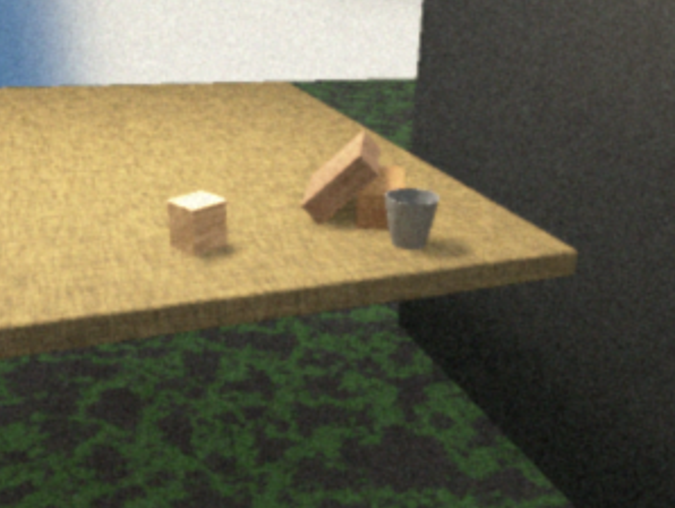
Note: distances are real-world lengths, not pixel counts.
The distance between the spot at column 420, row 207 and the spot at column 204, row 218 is 21.4 cm.
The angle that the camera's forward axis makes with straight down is 68 deg.
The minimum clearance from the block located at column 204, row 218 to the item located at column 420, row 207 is 16.3 cm.
